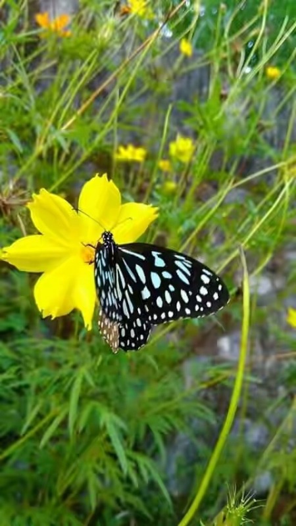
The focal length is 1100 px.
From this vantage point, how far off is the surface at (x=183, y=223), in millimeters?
528
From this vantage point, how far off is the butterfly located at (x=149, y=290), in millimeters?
398
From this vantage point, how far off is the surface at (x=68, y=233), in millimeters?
392
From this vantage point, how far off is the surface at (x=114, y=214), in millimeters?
392
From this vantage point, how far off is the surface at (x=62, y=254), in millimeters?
392
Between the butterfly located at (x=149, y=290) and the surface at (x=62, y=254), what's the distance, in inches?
1.3
